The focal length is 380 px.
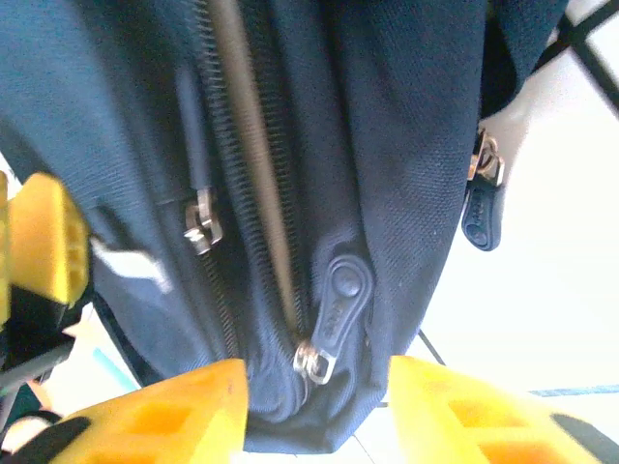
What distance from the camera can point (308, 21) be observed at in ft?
0.27

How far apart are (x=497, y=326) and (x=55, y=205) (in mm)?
199

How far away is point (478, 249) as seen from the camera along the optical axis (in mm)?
135

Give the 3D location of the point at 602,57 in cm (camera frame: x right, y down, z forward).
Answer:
(7.1, -4.3, 9.2)

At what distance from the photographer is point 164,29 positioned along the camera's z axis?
0.08 meters

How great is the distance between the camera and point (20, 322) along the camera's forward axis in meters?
0.19

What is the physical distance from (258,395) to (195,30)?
0.358 feet

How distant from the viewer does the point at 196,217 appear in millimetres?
95

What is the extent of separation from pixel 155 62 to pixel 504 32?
0.08 meters

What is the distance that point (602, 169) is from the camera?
0.10 m

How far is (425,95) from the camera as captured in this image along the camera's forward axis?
0.263 ft

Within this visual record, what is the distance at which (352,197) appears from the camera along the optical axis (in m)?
0.10

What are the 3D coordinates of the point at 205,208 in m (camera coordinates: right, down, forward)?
(-0.026, -0.007, 0.095)

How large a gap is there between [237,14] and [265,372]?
0.10m

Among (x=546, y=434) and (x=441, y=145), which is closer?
(x=546, y=434)

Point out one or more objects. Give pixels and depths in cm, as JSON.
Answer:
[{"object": "metal slider", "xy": [199, 224], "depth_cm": 9.5}]

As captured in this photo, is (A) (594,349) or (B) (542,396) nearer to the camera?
(A) (594,349)
